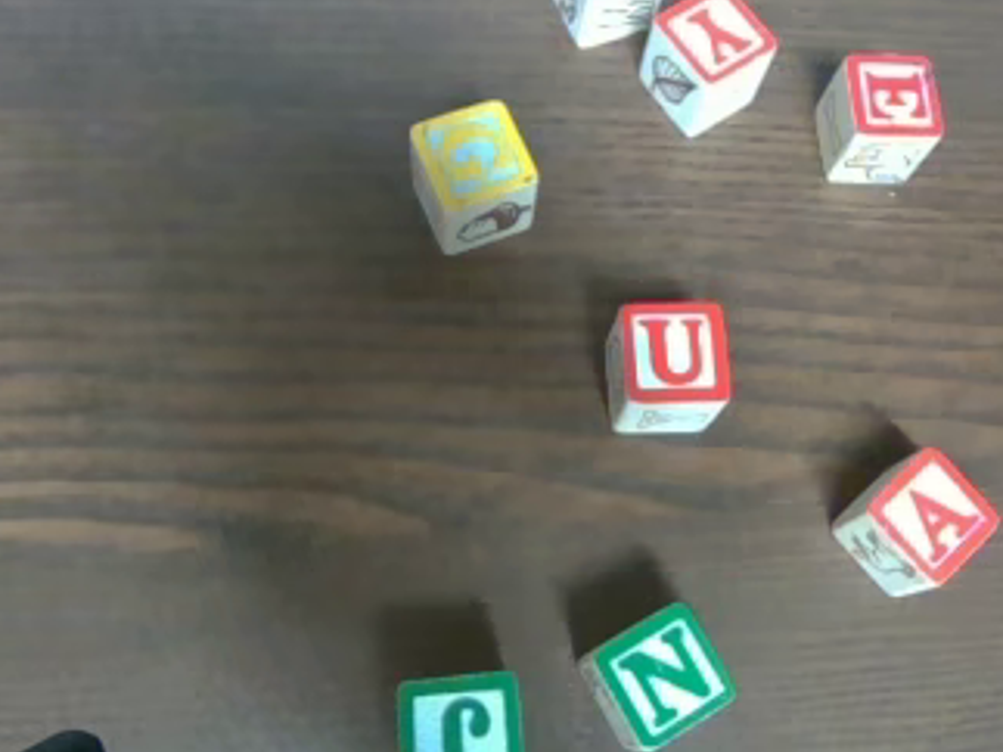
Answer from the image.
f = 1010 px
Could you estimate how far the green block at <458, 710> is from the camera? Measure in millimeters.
about 253 millimeters

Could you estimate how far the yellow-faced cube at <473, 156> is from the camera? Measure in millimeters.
about 296 millimeters

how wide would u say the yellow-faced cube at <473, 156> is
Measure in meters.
about 0.035 meters

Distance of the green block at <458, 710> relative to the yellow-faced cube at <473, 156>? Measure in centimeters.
about 15.6 centimeters

